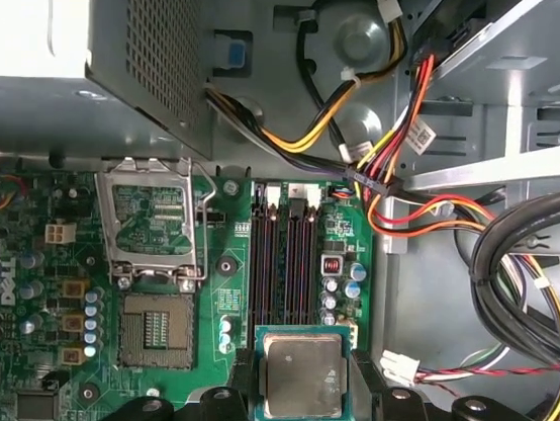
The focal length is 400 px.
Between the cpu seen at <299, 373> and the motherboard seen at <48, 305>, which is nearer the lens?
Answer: the cpu
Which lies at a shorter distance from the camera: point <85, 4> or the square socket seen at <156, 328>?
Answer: point <85, 4>
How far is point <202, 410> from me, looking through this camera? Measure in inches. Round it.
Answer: approximately 4 inches
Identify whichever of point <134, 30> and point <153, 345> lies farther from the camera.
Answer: point <153, 345>
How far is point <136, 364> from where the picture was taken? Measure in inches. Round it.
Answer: approximately 9 inches
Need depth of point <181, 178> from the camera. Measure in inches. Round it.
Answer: approximately 8 inches
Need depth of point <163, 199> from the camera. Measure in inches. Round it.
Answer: approximately 9 inches
